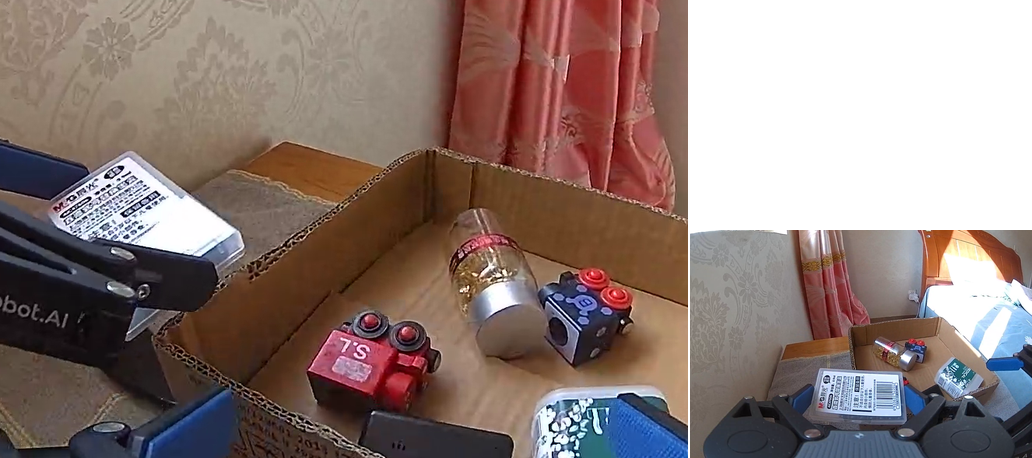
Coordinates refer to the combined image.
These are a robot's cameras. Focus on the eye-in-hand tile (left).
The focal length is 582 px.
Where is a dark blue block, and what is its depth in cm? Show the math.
Location: (586, 317)
Endpoints: (552, 281), (613, 342)
Apparent span = √((613 − 552)² + (342 − 281)²) = 86 px
Real span ≈ 5.1 cm
Distance from the camera = focal length × real span ÷ apparent span = 582 × 5.1 ÷ 86 = 34.5 cm
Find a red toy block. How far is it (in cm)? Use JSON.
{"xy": [364, 362], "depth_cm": 27.6}
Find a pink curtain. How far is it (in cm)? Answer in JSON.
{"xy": [560, 37], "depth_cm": 83.3}
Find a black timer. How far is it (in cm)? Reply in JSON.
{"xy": [439, 454], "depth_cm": 24.3}
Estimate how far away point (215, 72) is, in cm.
48.2
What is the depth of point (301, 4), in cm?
54.9
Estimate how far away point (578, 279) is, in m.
0.347
